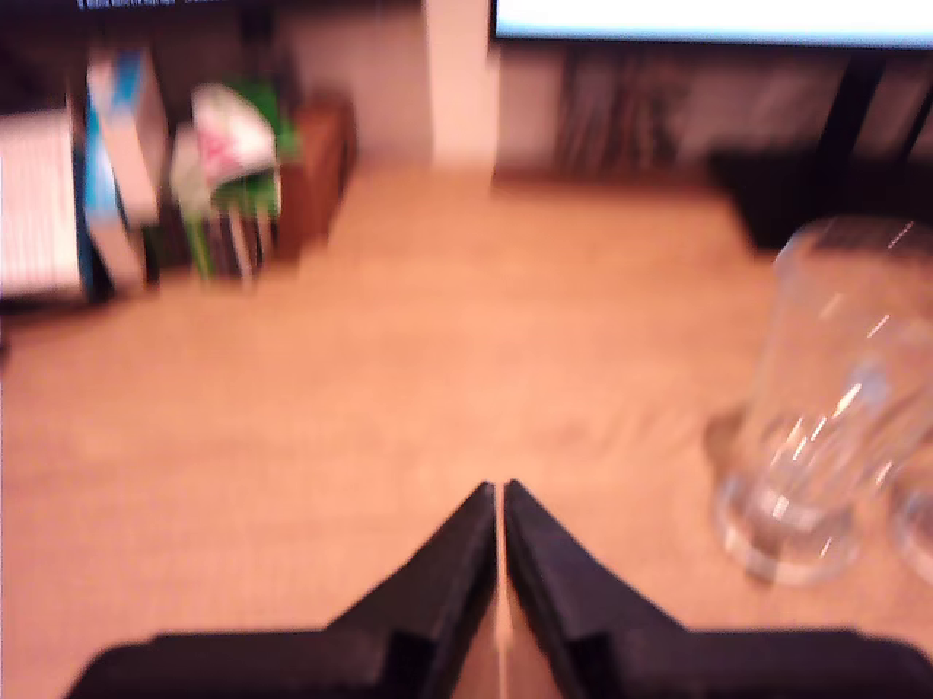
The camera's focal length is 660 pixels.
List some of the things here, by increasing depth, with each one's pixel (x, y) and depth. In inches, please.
1. white book: [38, 223], 13.2 in
2. brown box: [312, 187], 15.8 in

